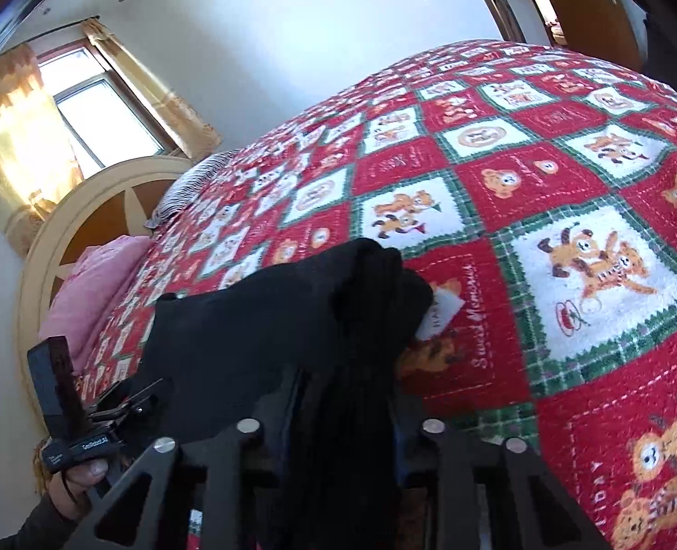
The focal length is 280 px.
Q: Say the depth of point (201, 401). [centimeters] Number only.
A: 15.6
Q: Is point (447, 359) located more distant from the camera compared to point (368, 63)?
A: no
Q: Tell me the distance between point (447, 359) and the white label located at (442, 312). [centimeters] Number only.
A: 2.6
